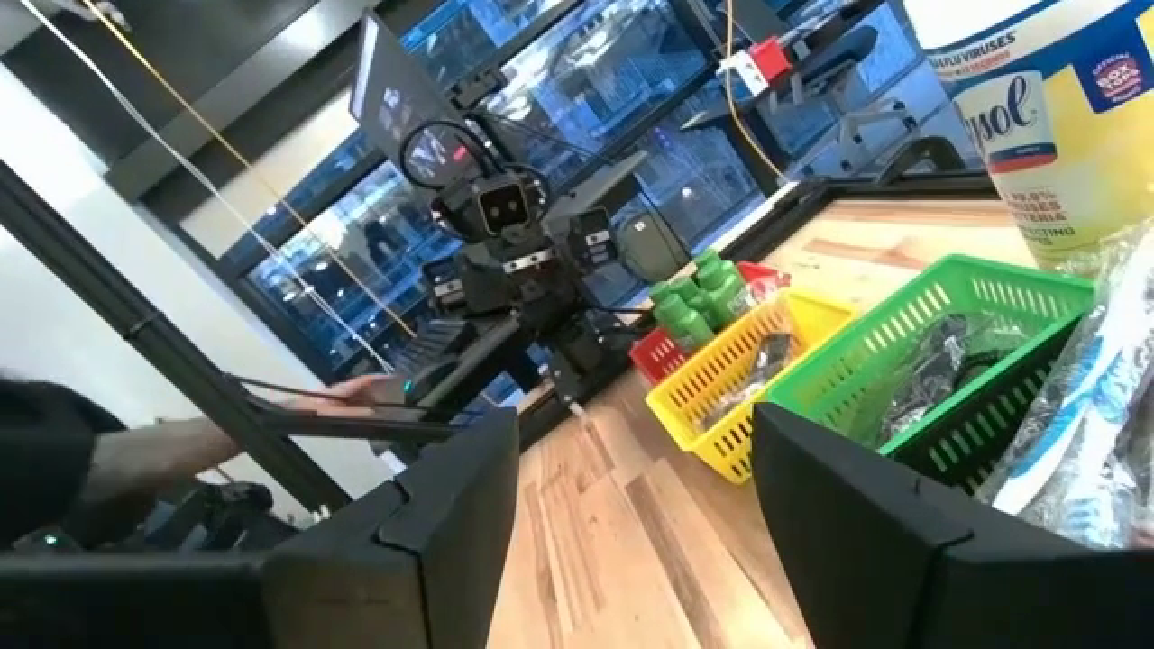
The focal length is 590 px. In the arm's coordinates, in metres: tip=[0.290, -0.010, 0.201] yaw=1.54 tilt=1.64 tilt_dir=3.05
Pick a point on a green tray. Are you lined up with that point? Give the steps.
Green tray: at (951, 444)
Going straight down, the gripper lands: below the picture
Offset right in the picture ≈ 0.077 m
Offset up in the picture ≈ 0.154 m
Picture right, in the arm's axes = (cos(yaw), sin(yaw)) = (cos(1.54), sin(1.54)) = (0.031, 1.000)
Picture up, in the arm's axes = (-sin(yaw), cos(yaw)) = (-1.000, 0.031)
Move = offset right × picture right + offset up × picture up = 0.077 × (0.031, 1.000) + 0.154 × (-1.000, 0.031) = (-0.152, 0.082) m
Target = tip + move = (0.290, -0.010) + (-0.152, 0.082) = (0.138, 0.072) m
Length of the move = √((-0.152)² + 0.082²) = 0.173 m
Lined up (within 0.02 m)? 0.173 ≥ 0.02, so no
